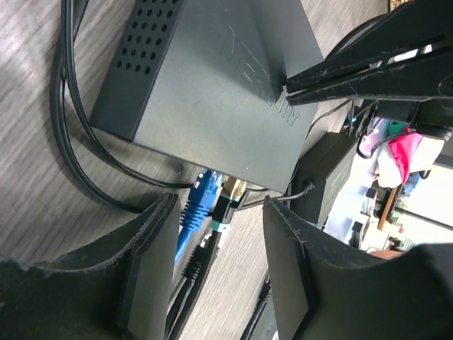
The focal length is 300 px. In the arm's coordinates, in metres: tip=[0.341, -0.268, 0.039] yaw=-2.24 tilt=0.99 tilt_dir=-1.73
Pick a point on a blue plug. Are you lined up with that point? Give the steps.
Blue plug: pixel (201, 196)
Spot straight below the gripper: (205, 193)
Error right in the picture ≈ -0.004 m
Error up in the picture ≈ 0.000 m
Picture right, in the arm's axes = (cos(yaw), sin(yaw)) = (cos(-2.24), sin(-2.24)) = (-0.620, -0.784)
Picture up, in the arm's axes = (-sin(yaw), cos(yaw)) = (0.784, -0.620)
Move = error right * picture right + error up * picture up = -0.004 * (-0.620, -0.784) + 0.000 * (0.784, -0.620) = (0.002, 0.003) m
Goal = tip + move = (0.341, -0.268) + (0.002, 0.003) = (0.343, -0.265) m
Distance to move = sqrt(0.002^2 + 0.003^2) = 0.004 m
Lined up (within 0.02 m)? 0.004 < 0.02, so yes
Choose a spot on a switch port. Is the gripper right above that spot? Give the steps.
Switch port: pixel (215, 166)
Spot straight below the gripper: (205, 193)
Error right in the picture ≈ -0.004 m
Error up in the picture ≈ 0.020 m
Picture right, in the arm's axes = (cos(yaw), sin(yaw)) = (cos(-2.24), sin(-2.24)) = (-0.620, -0.784)
Picture up, in the arm's axes = (-sin(yaw), cos(yaw)) = (0.784, -0.620)
Move = error right * picture right + error up * picture up = -0.004 * (-0.620, -0.784) + 0.020 * (0.784, -0.620) = (0.018, -0.009) m
Goal = tip + move = (0.341, -0.268) + (0.018, -0.009) = (0.359, -0.277) m
Distance to move = sqrt(0.018^2 + (-0.009)^2) = 0.02012 m
Lined up (within 0.02 m)? 0.02012 >= 0.02, so no
